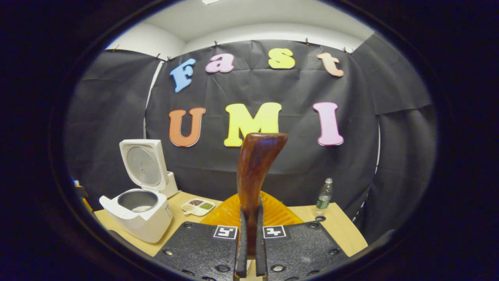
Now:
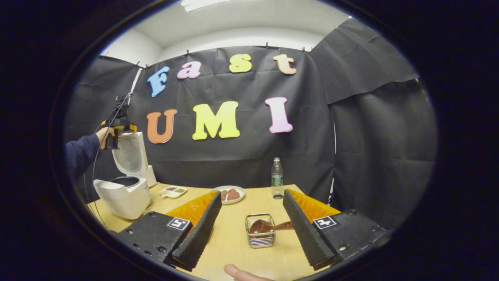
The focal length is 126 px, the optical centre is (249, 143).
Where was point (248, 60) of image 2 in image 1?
[290, 55]
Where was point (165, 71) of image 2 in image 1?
[190, 63]
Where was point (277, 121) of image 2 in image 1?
[327, 131]
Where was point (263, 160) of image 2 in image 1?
[307, 176]
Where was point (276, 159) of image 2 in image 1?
[329, 180]
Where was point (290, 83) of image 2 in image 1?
[339, 87]
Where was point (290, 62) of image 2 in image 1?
[335, 63]
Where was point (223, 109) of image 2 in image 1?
[263, 111]
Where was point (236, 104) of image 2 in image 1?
[279, 106]
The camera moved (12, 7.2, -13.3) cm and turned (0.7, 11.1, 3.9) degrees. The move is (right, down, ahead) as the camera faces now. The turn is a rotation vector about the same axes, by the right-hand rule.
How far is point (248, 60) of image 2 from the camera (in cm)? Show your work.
Same point in image 1: (290, 55)
Lens distortion: too large to triangulate
Estimated depth: about 84.6 cm
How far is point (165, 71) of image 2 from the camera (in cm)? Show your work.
Same point in image 1: (190, 63)
Lens distortion: too large to triangulate
Estimated depth: about 78.7 cm
